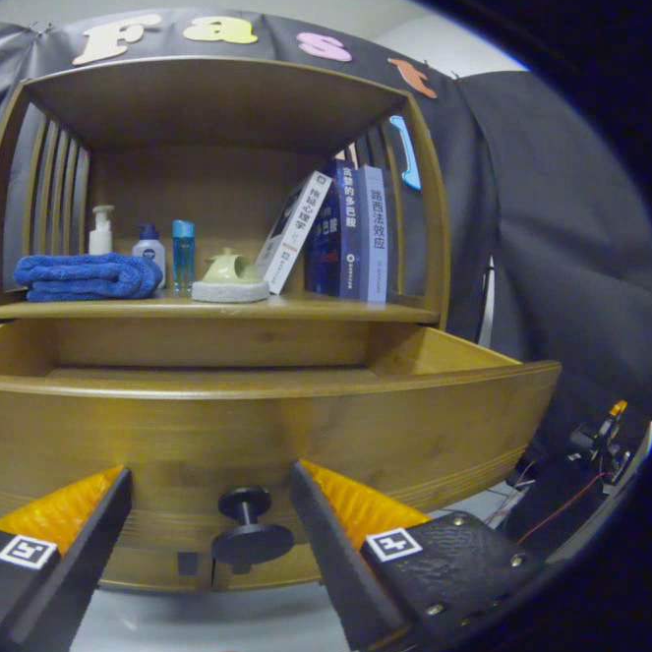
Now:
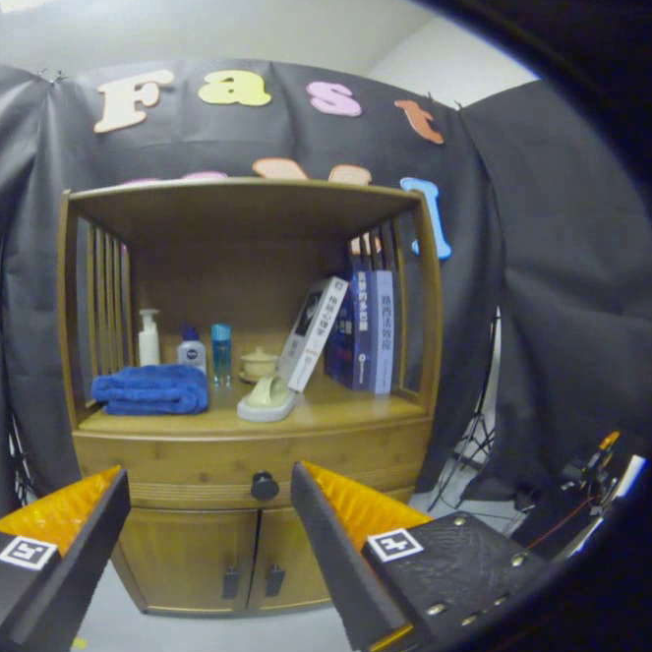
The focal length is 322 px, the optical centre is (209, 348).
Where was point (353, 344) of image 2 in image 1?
[339, 243]
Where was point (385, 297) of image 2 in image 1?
[374, 192]
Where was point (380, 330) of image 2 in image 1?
[370, 227]
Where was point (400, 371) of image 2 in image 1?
[398, 279]
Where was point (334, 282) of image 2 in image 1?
[316, 176]
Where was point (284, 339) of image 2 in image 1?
[260, 245]
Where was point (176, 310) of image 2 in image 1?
[137, 216]
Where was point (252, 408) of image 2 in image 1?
[209, 283]
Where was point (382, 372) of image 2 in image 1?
[375, 275]
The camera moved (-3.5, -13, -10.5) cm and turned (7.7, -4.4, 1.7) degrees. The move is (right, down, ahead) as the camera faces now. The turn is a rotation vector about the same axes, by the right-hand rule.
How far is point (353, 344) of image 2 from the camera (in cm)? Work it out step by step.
In image 1: (339, 243)
Lens distortion: too large to triangulate
Depth ~ 57.7 cm
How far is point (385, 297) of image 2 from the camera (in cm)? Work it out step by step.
In image 1: (374, 192)
Lens distortion: too large to triangulate
Depth ~ 52.3 cm
